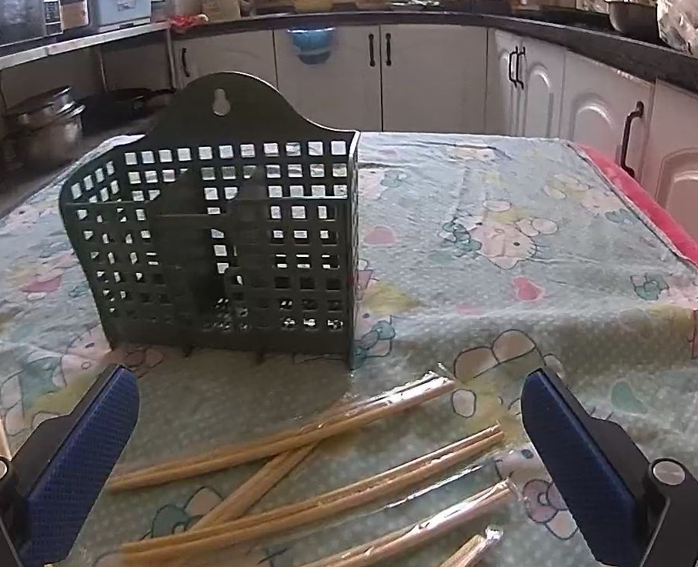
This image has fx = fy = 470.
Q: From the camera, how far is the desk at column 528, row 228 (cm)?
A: 42.0 centimetres
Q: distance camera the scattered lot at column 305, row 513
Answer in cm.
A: 19.3 centimetres
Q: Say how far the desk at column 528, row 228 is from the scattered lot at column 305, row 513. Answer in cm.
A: 33.1 centimetres
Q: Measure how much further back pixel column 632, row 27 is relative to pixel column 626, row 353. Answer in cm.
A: 45.1 centimetres
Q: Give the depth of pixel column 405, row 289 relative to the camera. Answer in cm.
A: 34.8 centimetres
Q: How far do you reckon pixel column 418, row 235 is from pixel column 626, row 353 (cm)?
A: 21.2 centimetres
